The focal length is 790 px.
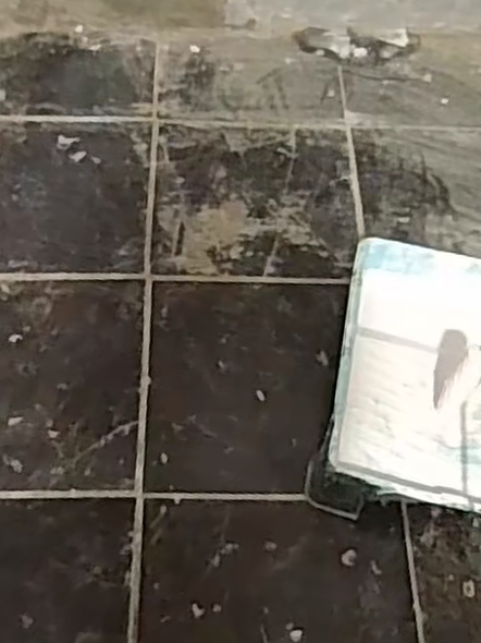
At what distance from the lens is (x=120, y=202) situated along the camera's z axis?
1.147m

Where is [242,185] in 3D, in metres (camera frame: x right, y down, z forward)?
(0.002, -0.203, 1.179)

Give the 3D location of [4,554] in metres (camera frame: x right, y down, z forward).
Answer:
(-0.261, 0.256, 0.877)

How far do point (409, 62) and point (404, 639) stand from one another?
36.74 inches

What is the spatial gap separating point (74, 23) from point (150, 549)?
90.9 centimetres

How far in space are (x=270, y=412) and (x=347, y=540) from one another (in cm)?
17.8

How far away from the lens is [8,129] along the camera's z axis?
4.001ft

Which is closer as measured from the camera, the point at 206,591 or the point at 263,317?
the point at 206,591

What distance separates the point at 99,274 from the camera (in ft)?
3.525

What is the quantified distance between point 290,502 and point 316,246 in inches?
14.90

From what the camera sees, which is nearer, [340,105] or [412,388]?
[412,388]

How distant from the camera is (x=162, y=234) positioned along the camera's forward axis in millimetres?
1118

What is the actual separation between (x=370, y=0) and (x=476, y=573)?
3.033ft

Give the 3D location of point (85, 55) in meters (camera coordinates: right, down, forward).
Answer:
(-0.262, -0.450, 1.329)

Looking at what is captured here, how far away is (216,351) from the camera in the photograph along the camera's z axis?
1019mm

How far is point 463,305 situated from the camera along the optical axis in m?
1.041

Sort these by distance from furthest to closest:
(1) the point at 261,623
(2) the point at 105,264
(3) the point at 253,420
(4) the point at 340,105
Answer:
(4) the point at 340,105 → (2) the point at 105,264 → (3) the point at 253,420 → (1) the point at 261,623

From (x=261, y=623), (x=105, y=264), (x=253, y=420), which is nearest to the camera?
(x=261, y=623)

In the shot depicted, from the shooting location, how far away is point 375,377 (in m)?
0.988

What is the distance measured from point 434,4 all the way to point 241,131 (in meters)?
0.422

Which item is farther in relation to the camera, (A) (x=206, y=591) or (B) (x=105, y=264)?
(B) (x=105, y=264)

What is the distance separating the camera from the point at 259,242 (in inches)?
44.05

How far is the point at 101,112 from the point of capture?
4.104ft
